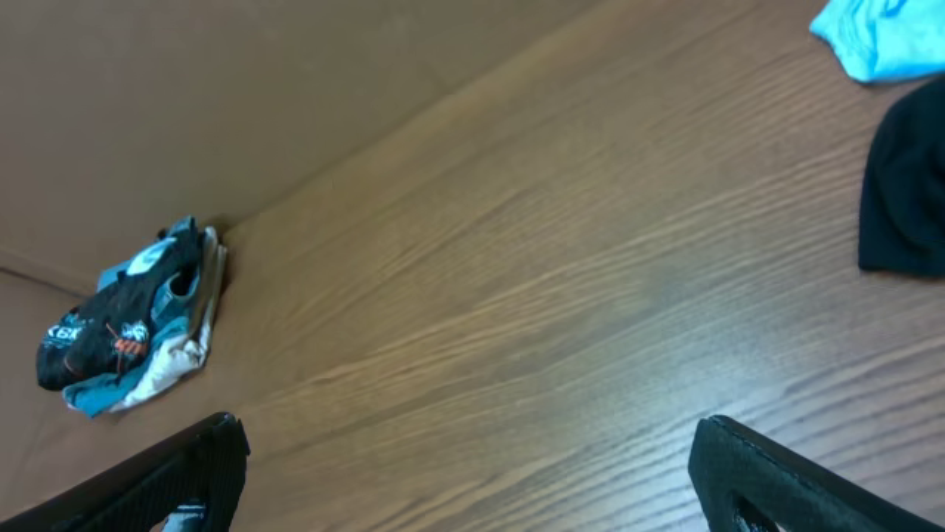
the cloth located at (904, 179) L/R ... Right.
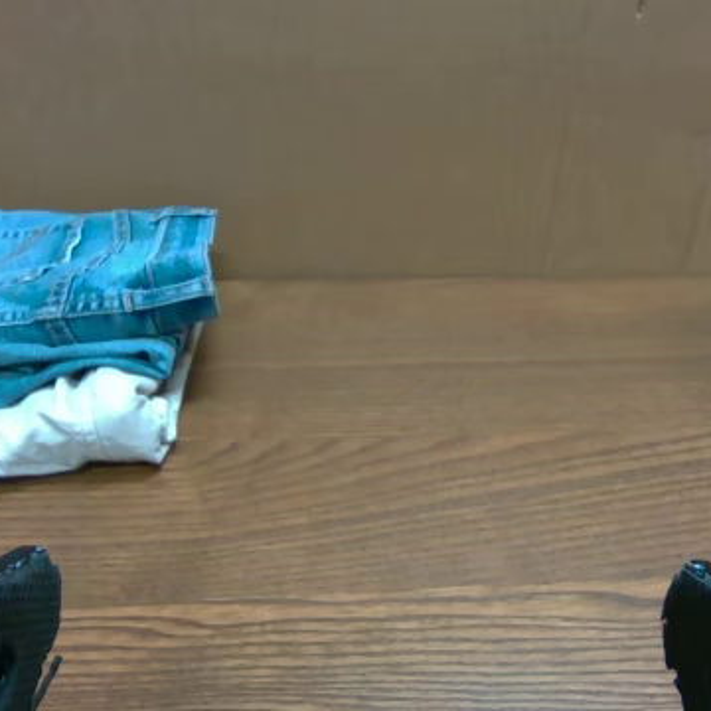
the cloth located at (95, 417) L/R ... Left.
